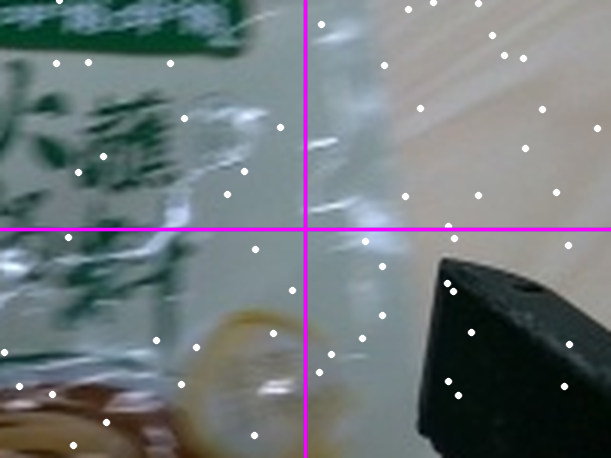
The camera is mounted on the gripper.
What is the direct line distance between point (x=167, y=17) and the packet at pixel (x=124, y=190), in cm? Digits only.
4.4
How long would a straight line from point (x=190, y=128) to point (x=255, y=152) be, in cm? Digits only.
1.4
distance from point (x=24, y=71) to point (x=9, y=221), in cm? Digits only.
3.5
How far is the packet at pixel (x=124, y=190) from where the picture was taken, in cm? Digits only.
15.7
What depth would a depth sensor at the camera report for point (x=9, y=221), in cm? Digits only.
15.0
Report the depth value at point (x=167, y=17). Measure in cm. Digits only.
17.9
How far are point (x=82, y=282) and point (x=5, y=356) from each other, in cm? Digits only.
1.9
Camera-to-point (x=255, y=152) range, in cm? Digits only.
16.9
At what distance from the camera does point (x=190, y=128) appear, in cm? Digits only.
16.6
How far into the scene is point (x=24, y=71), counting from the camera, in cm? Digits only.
16.5
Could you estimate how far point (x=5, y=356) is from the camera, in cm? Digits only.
13.9
